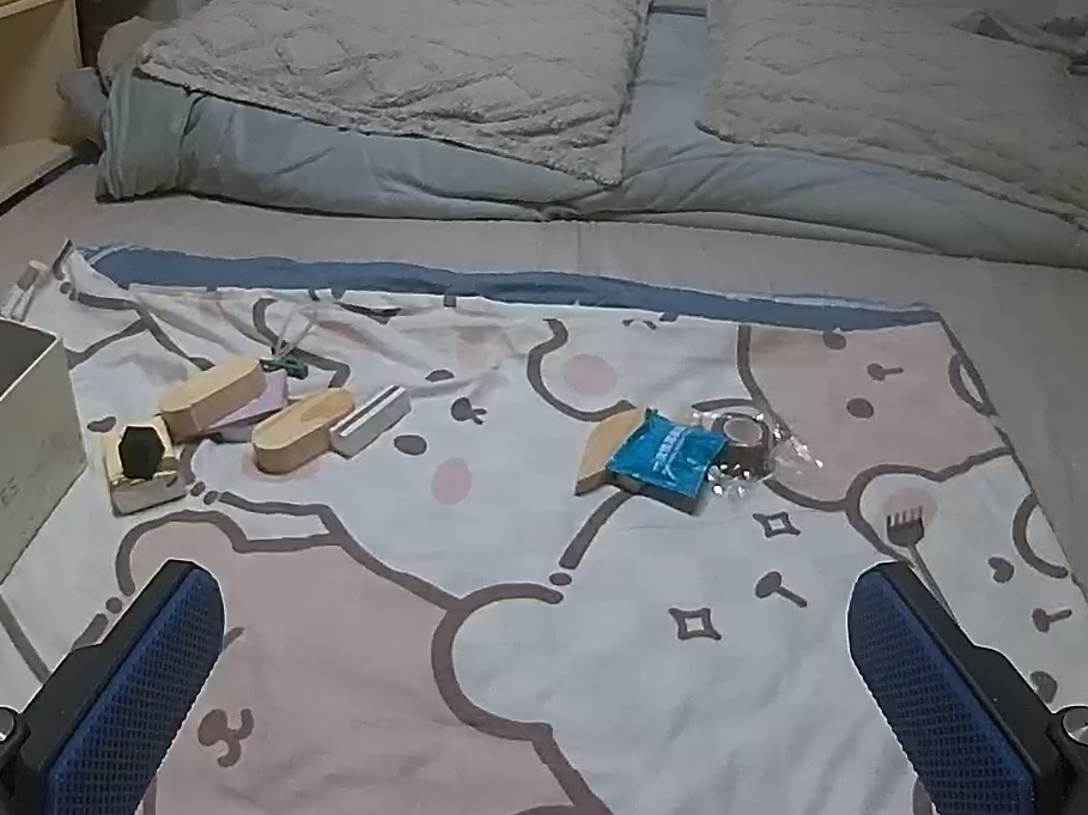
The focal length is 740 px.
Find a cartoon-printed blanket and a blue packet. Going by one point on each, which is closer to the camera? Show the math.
Cartoon-printed blanket: at (530, 782), depth: about 31.6 cm
Blue packet: at (663, 458), depth: about 49.9 cm
Depths: 31.6 < 49.9
Closer to the camera: cartoon-printed blanket
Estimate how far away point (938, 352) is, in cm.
61.6
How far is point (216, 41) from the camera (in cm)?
88.9
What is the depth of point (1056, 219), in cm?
85.0
